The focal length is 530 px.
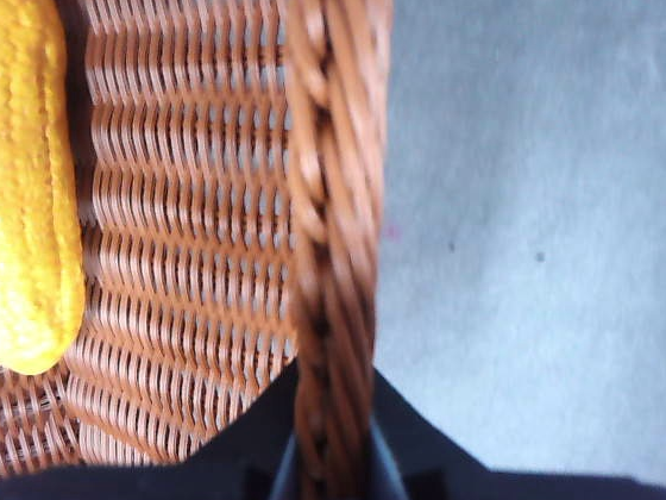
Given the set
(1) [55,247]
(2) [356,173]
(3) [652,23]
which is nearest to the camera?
(2) [356,173]

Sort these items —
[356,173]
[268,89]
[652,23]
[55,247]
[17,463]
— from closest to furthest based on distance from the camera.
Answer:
[356,173] → [268,89] → [55,247] → [17,463] → [652,23]

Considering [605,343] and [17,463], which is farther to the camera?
[605,343]

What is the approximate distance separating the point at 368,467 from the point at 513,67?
0.970 feet

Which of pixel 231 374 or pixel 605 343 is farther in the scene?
pixel 605 343

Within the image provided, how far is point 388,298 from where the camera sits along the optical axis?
0.33 m

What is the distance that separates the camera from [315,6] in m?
0.08

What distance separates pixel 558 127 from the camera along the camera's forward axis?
0.33 metres

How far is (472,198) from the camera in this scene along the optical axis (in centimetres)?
33.0

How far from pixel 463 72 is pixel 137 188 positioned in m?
0.21

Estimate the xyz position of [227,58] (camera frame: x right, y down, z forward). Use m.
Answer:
(-0.033, -0.061, 0.172)

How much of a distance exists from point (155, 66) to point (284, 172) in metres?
0.06

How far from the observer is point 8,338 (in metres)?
0.20

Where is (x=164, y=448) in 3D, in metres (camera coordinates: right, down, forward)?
(-0.063, 0.074, 0.201)

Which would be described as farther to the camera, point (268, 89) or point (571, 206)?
point (571, 206)

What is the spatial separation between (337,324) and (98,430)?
0.18m

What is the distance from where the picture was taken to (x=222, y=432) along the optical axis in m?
0.09

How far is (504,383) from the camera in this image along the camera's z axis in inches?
13.30

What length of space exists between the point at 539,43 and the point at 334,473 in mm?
309

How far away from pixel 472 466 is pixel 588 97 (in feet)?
0.99

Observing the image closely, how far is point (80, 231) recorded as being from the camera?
0.21 m

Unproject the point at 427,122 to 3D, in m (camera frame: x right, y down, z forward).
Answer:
(0.057, -0.078, 0.327)

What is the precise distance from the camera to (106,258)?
0.21 m
